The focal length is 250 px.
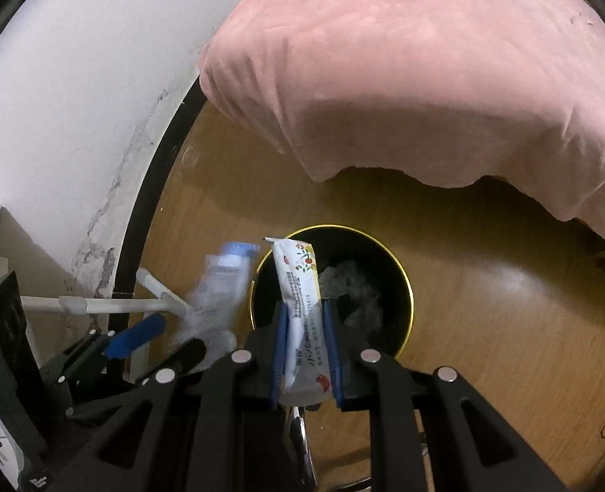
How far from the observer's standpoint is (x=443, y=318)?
0.488m

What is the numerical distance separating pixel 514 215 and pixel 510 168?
12.71 inches

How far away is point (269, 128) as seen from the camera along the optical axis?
0.400 meters

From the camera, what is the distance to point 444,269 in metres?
0.504

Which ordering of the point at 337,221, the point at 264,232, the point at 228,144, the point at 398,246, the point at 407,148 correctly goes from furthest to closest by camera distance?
the point at 228,144
the point at 264,232
the point at 337,221
the point at 398,246
the point at 407,148

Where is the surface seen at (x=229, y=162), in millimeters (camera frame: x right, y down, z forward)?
(-237, -272, 757)

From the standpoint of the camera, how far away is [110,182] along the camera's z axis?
25.71 inches

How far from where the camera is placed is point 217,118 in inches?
32.45

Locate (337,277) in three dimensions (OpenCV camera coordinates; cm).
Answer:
(7.7, 6.9, 54.7)

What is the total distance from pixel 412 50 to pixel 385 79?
0.046 metres

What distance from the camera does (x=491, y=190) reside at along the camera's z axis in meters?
0.483

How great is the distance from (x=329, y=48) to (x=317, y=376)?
0.297 m

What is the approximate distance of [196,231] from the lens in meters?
0.757

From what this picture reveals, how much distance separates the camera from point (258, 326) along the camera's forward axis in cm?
36.4

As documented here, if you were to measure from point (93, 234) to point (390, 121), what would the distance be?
0.924 metres

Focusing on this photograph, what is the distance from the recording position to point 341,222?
23.75 inches

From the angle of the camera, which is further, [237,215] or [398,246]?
[237,215]

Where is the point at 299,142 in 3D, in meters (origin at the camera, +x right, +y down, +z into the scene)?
(-0.005, -0.147, 0.334)

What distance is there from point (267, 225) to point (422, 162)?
0.458m

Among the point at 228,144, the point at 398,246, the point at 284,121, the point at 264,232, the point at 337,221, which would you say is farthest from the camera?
the point at 228,144

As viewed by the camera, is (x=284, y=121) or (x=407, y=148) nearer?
(x=407, y=148)

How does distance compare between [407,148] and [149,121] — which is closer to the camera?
[407,148]

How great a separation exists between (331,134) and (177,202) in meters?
0.708
